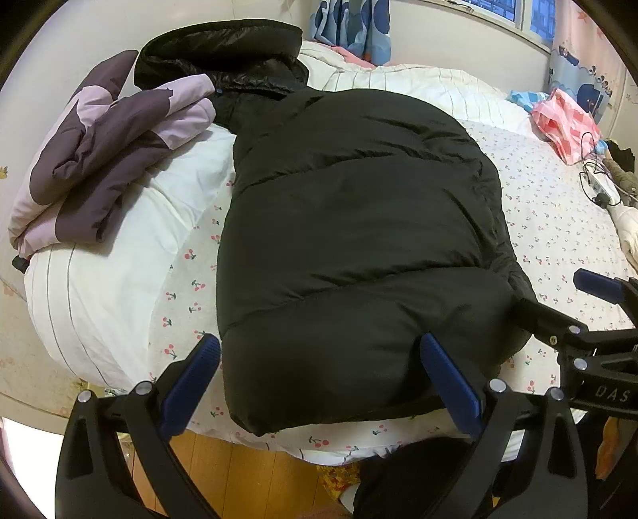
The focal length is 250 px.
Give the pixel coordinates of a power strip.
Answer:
(602,186)

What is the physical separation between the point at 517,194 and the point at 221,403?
603 millimetres

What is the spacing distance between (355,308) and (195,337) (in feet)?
0.599

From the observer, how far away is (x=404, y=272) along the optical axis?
0.121 meters

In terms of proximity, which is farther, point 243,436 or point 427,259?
point 243,436

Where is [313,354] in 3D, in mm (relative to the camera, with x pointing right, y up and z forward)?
(-3, -41, 110)

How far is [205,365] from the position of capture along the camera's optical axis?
93mm

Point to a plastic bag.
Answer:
[566, 124]

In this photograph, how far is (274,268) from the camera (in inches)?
5.27

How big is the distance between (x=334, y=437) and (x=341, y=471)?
392mm

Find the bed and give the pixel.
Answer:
(558,224)

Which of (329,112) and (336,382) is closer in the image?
(336,382)

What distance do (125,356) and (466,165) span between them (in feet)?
1.290

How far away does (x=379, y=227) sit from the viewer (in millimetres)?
131

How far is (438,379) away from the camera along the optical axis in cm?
8.3

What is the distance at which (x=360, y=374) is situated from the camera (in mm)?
104

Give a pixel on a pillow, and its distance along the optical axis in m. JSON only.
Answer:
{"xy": [132, 248], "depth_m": 0.220}

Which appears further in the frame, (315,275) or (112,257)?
(112,257)

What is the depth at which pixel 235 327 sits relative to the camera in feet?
0.431

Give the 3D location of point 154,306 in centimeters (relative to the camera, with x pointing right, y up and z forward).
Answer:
(-18.1, -4.3, 22.0)

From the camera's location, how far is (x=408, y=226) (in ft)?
0.429
